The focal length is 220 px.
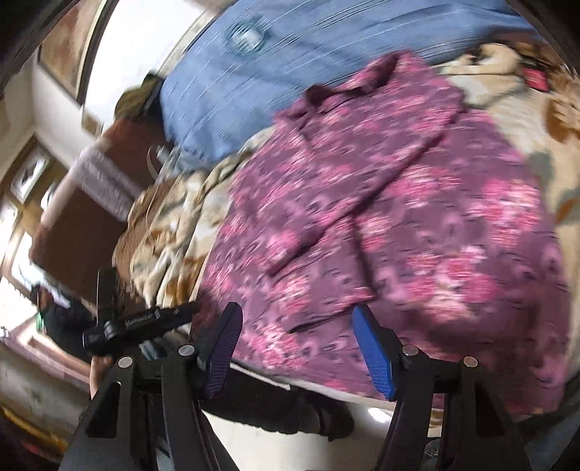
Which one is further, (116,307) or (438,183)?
(116,307)

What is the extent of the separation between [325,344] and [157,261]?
496 mm

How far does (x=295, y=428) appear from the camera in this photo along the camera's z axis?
0.369m

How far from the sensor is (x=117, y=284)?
22.8cm

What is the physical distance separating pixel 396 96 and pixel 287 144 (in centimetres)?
21.4

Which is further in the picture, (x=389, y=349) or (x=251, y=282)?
(x=251, y=282)

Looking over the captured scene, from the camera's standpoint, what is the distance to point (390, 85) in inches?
11.52

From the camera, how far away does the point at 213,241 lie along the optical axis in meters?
0.408

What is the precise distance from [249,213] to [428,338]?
0.286 meters

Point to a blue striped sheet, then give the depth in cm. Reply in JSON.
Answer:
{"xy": [290, 73], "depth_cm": 40.2}

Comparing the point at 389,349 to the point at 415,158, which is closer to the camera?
the point at 389,349

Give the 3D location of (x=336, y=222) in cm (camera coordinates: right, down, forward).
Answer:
(4.1, -2.4, 20.9)

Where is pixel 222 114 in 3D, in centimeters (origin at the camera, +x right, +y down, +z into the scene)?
(-20.9, -39.1, 55.0)

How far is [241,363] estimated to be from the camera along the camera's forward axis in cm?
25.6

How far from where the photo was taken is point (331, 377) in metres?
0.170

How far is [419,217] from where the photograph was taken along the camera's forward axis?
17.3 centimetres

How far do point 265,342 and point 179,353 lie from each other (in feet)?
0.558

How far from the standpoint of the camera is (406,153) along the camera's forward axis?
20.3 centimetres
